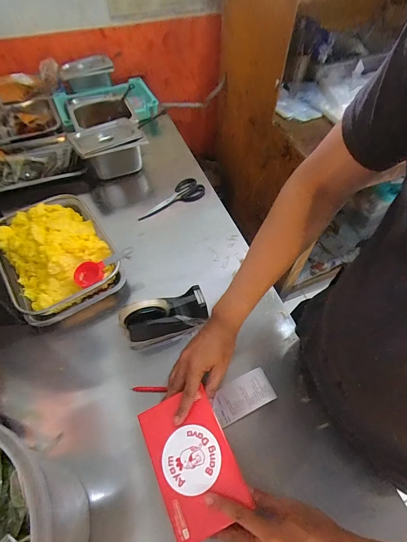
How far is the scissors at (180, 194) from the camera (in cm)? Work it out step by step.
Edges: (138, 219), (204, 194)
Actual size parallel to the image plane ≈ 19.1 cm
Apparent size = sqrt((204 - 138)^2 + (219 - 194)^2) = 71 px
Focal length ≈ 300 px
Distance from the camera = focal length * actual size / apparent size = 300 * 19.1 / 71 = 80.7 cm
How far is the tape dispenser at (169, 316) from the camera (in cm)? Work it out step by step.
Edges: (124, 329), (206, 304)
Actual size parallel to the image plane ≈ 16.3 cm
Apparent size = sqrt((206 - 124)^2 + (329 - 304)^2) = 86 px
Distance from the camera = focal length * actual size / apparent size = 300 * 16.3 / 86 = 56.9 cm
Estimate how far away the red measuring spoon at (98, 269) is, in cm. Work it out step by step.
Edges: (73, 278), (131, 253)
Actual size parallel to the image plane ≈ 12.9 cm
Apparent size = sqrt((131 - 73)^2 + (278 - 253)^2) = 63 px
Distance from the camera = focal length * actual size / apparent size = 300 * 12.9 / 63 = 61.4 cm
